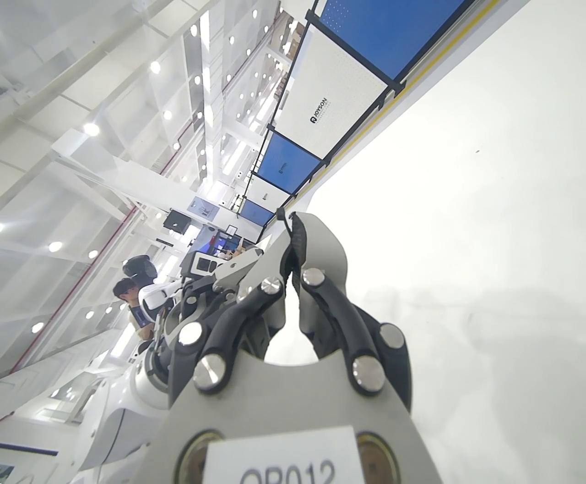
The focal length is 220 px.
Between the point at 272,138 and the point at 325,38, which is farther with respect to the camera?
the point at 272,138

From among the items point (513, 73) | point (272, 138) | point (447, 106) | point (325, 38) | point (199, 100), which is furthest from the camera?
point (199, 100)

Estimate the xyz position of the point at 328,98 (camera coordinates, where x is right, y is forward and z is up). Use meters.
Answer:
(0.374, 2.407, 1.555)

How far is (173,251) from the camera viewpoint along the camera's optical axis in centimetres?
604.1

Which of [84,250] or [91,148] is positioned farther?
[84,250]

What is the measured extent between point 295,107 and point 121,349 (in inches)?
308.52

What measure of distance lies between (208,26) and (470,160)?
7.334 metres

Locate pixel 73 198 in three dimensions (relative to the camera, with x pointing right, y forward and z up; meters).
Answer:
(-5.103, 4.648, 0.757)

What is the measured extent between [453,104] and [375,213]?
0.608 feet

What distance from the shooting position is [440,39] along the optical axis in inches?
68.14

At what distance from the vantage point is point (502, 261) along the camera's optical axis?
0.162 metres

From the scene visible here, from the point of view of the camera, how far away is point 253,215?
5399 mm

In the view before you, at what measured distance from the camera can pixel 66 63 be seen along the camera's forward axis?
361.2 centimetres

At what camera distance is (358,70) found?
209.1 cm

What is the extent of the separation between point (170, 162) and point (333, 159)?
5398 mm

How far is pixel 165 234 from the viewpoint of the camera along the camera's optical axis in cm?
608.6

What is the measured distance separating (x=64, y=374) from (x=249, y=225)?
21.618 ft

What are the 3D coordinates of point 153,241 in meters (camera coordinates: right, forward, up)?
(-4.477, 6.403, -0.295)

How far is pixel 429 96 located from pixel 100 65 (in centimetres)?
610.2

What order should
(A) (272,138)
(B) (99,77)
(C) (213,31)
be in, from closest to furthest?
(A) (272,138) → (B) (99,77) → (C) (213,31)

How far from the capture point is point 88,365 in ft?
18.846

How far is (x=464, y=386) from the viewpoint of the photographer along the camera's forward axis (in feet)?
0.483

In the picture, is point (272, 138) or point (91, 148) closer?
point (272, 138)
